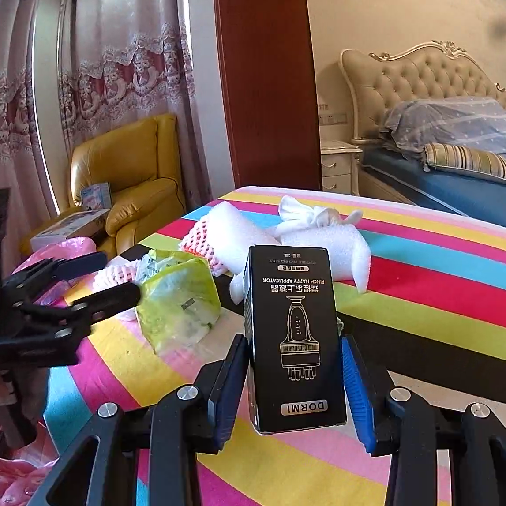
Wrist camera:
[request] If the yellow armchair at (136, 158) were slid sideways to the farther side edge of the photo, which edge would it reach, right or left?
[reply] Right.
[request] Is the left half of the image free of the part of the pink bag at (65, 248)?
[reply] No.
